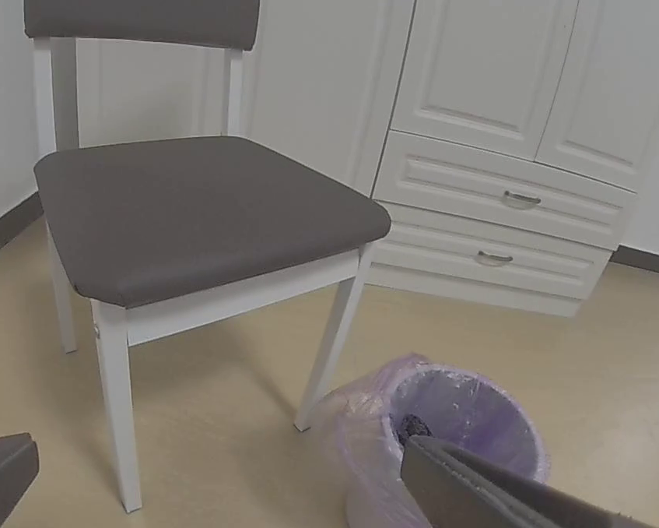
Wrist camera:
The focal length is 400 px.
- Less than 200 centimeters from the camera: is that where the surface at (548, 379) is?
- Yes
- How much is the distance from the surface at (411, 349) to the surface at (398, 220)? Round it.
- Around 33 centimeters
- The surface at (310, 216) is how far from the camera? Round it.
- Around 45 centimeters
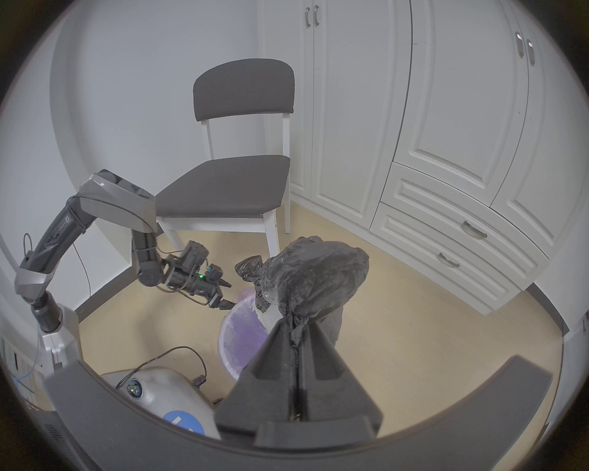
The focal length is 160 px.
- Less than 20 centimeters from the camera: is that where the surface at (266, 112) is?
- No
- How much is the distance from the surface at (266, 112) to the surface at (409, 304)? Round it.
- Around 96 centimeters
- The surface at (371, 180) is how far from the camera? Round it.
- Around 63 centimeters
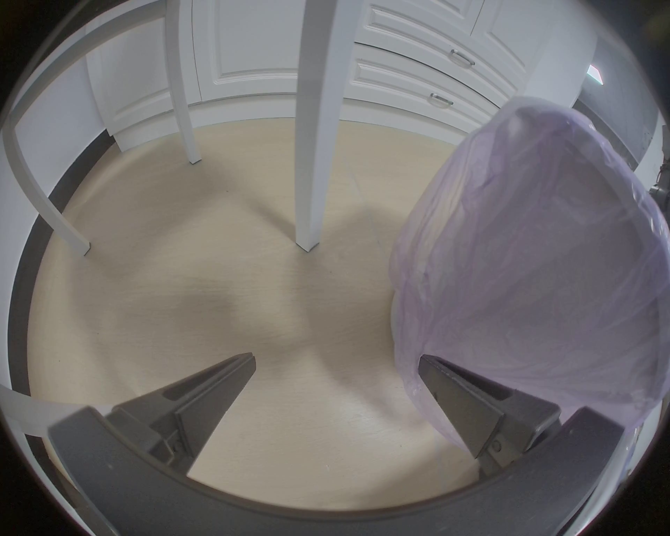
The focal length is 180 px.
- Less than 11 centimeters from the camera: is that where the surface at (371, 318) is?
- No
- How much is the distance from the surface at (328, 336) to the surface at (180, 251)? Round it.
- Around 25 centimeters
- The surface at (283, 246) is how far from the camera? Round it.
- Around 25 centimeters
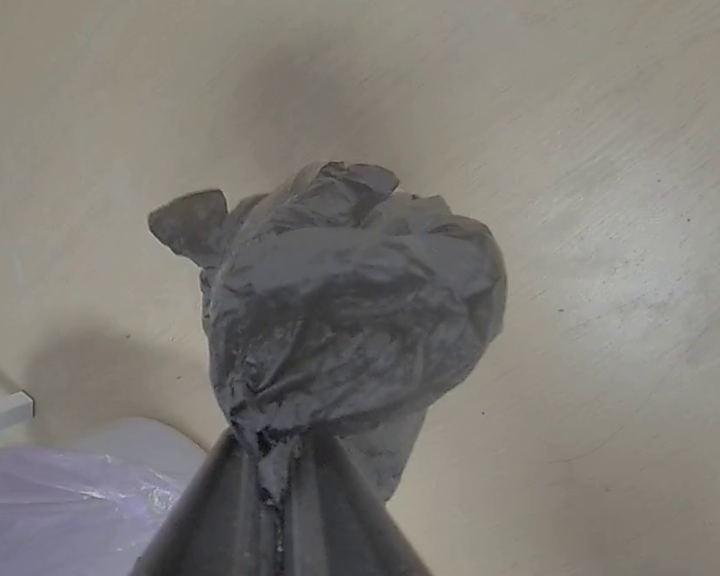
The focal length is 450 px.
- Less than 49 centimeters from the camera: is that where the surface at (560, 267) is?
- Yes
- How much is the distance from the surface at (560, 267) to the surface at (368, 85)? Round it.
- Around 16 centimeters
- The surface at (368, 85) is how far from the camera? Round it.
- Around 26 centimeters
